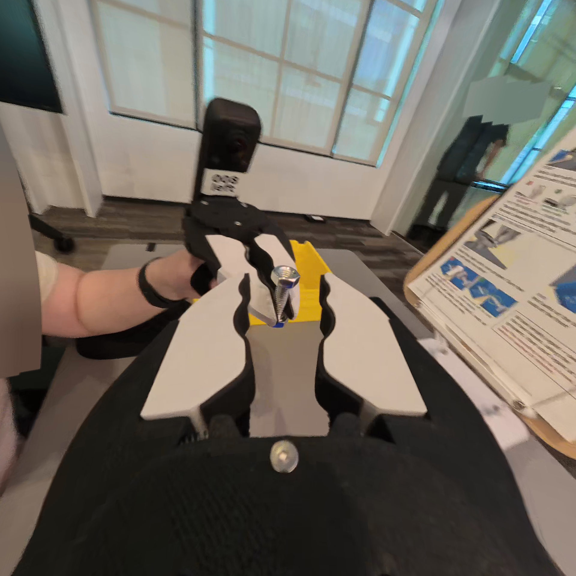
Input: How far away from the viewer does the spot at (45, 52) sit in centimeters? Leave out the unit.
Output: 85.8
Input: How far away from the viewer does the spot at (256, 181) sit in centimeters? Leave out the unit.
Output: 278.0
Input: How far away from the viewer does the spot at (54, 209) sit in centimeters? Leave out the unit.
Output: 210.2
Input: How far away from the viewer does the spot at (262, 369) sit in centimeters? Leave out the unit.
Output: 43.5
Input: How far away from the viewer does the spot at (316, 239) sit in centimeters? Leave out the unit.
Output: 275.4
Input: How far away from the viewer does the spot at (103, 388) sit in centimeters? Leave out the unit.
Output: 35.4
